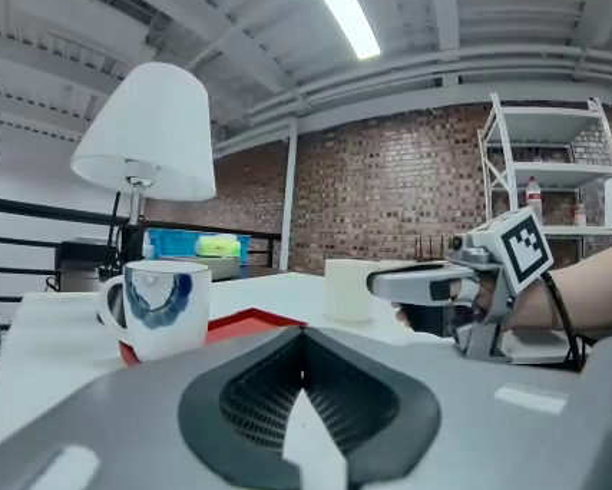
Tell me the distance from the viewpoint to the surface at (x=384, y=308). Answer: 16.1 in
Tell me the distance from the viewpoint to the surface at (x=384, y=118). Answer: 84.8 in
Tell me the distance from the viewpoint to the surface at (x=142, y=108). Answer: 7.4 in
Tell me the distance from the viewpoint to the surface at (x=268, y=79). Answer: 79.4 in
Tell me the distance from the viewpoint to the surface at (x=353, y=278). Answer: 13.2 in
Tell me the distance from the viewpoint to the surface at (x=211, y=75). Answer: 85.6 in
